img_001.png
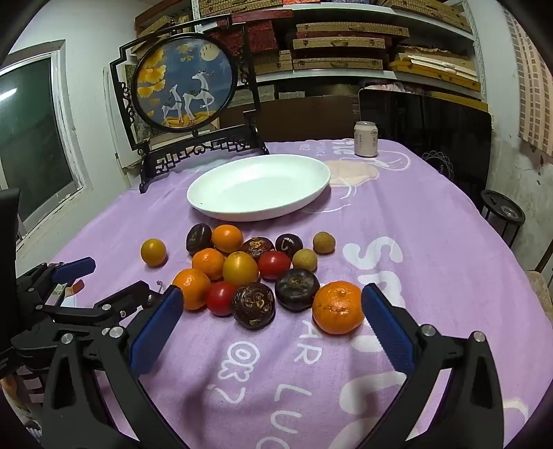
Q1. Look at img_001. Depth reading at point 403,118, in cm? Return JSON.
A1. {"value_cm": 89.2}

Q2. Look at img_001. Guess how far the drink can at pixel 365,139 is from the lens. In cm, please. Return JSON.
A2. {"value_cm": 47.2}

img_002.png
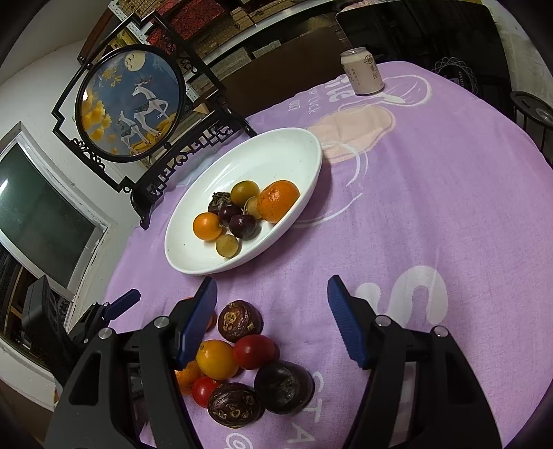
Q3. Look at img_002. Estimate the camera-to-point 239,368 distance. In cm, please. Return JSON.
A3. {"value_cm": 15.1}

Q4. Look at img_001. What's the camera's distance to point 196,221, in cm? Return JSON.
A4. {"value_cm": 33.4}

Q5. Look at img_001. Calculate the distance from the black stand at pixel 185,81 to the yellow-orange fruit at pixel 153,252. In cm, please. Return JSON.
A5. {"value_cm": 48.8}

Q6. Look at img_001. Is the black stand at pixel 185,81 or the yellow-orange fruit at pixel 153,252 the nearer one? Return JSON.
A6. {"value": "yellow-orange fruit"}

